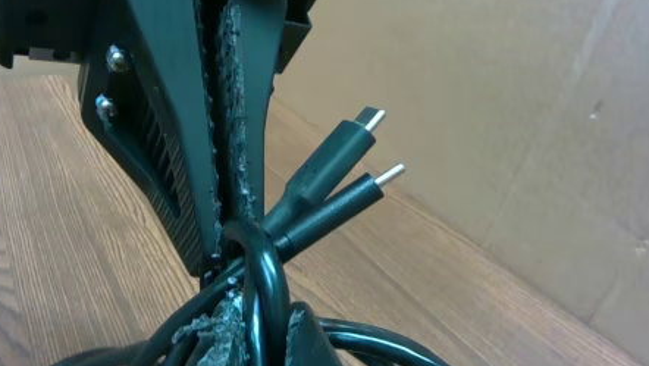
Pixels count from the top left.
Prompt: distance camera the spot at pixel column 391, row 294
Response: 558 mm

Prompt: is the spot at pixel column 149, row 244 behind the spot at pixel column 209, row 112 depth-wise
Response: yep

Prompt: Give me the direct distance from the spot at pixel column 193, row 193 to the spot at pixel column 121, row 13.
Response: 50 mm

